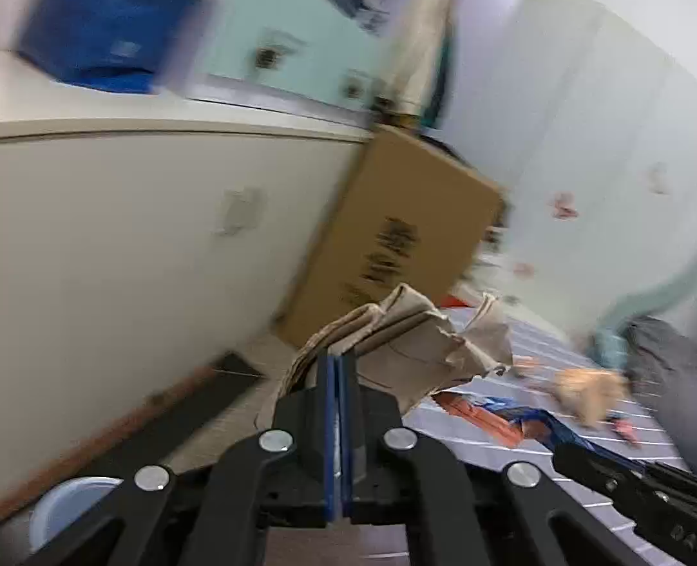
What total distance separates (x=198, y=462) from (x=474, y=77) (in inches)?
68.18

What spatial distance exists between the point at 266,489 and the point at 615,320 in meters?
1.982

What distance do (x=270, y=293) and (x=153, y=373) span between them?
0.475 metres

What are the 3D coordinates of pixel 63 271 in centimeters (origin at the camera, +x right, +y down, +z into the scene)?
(-39.1, -1.0, 44.1)

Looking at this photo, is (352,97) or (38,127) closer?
(38,127)

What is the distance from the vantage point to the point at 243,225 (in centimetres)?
82.6

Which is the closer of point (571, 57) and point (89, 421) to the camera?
point (89, 421)

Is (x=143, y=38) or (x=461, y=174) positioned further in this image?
(x=461, y=174)

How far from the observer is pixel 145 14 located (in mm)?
431

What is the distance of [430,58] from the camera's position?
1158 mm

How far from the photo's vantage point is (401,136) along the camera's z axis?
1.080m

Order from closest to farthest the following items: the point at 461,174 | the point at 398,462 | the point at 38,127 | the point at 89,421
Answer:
the point at 398,462, the point at 38,127, the point at 89,421, the point at 461,174

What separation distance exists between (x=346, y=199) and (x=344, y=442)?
3.771ft

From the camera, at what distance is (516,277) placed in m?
1.741

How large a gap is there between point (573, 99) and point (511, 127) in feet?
1.088

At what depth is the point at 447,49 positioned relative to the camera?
1.253 m

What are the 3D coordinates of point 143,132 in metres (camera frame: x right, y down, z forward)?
(-0.269, -0.196, 0.442)

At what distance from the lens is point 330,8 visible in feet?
2.382

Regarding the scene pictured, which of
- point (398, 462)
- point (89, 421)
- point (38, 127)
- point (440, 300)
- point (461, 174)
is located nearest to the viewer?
point (398, 462)

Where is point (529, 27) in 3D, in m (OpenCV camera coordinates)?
(0.825, -1.117, 1.354)

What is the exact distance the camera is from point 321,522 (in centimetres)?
6.8

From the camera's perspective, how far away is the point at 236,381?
116.0 centimetres

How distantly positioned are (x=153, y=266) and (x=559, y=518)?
695 millimetres
